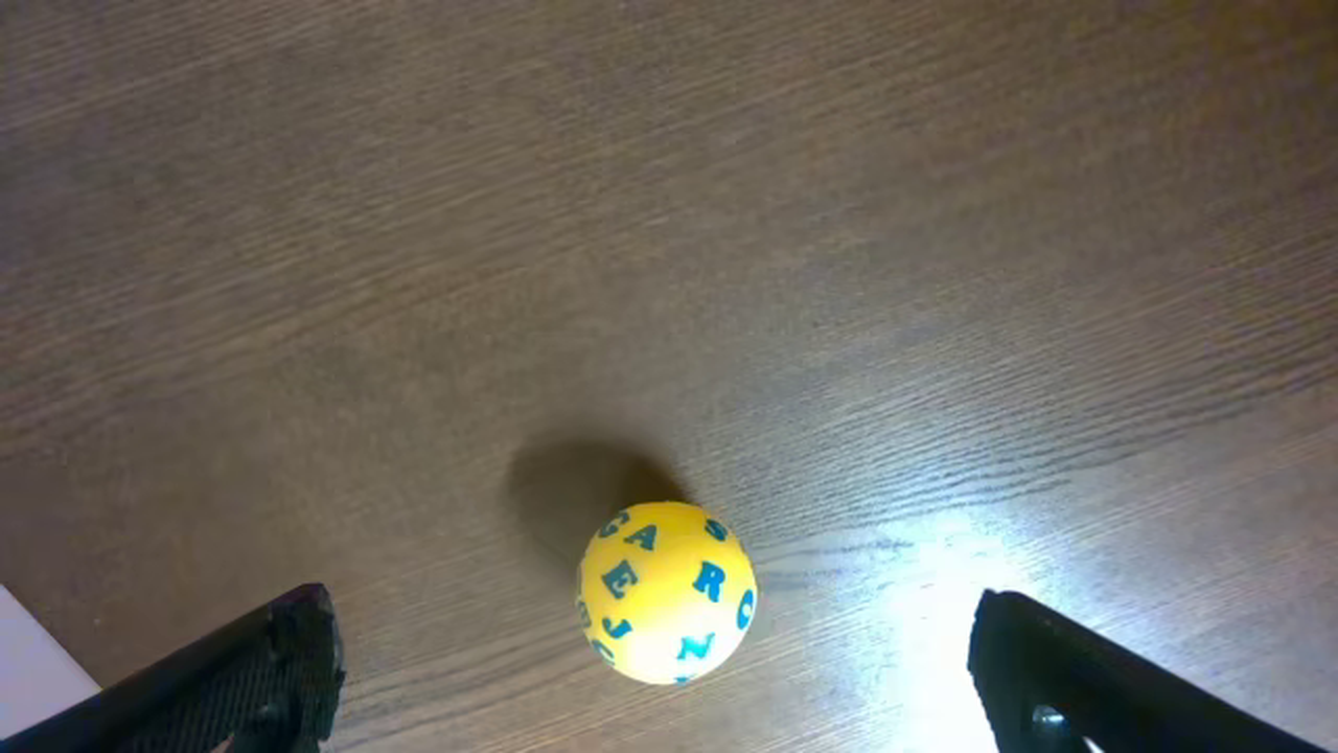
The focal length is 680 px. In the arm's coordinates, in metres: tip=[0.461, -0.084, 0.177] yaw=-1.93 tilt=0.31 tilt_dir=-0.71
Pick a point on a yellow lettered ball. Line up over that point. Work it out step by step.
Yellow lettered ball: pixel (665, 584)
Where the gripper would land: (615, 399)
Error right in the image ≈ 0.015 m
Error up in the image ≈ -0.053 m
Image right, in the arm's axes = (cos(yaw), sin(yaw)) = (cos(-1.93), sin(-1.93)) = (-0.352, -0.936)
Image up, in the arm's axes = (-sin(yaw), cos(yaw)) = (0.936, -0.352)
Move = error right × image right + error up × image up = 0.015 × (-0.352, -0.936) + (-0.053) × (0.936, -0.352) = (-0.055, 0.005) m
Target = tip + move = (0.461, -0.084) + (-0.055, 0.005) = (0.406, -0.079) m
Distance to move = √((-0.055)² + 0.005²) = 0.055 m
Lined up to begin with (within 0.02 m)? 0.055 ≥ 0.02, so no
